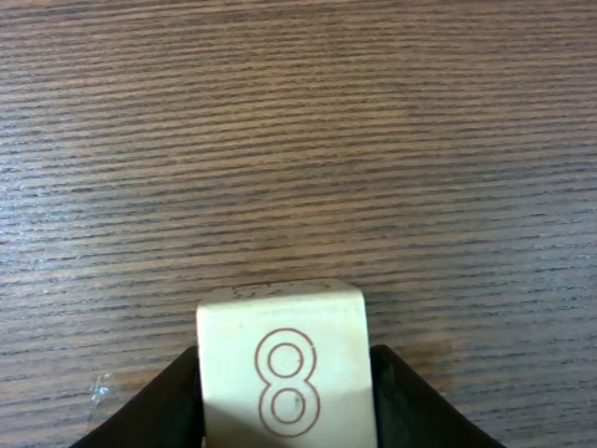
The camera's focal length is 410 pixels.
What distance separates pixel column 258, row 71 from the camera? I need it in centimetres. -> That's 10.6 centimetres.
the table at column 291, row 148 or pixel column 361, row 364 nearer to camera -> Pixel column 361, row 364 is closer.
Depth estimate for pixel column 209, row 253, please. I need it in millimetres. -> The camera is 101 millimetres from pixel column 209, row 253.
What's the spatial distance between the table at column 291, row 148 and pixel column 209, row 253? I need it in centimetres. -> Somewhere around 3.4 centimetres.
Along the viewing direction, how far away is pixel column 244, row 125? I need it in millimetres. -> The depth is 104 millimetres.
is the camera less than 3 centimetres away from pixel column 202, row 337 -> No.
